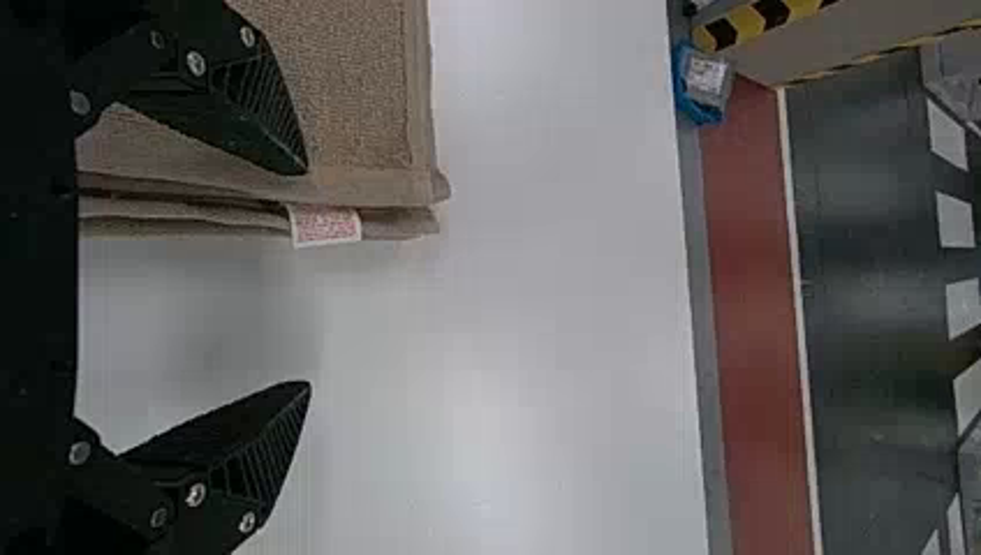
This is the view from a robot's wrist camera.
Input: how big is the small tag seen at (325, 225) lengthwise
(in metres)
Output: 0.029 m
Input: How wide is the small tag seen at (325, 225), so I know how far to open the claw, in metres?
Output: 0.017 m
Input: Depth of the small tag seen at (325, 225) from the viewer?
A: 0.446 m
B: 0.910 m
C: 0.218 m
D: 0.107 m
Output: C
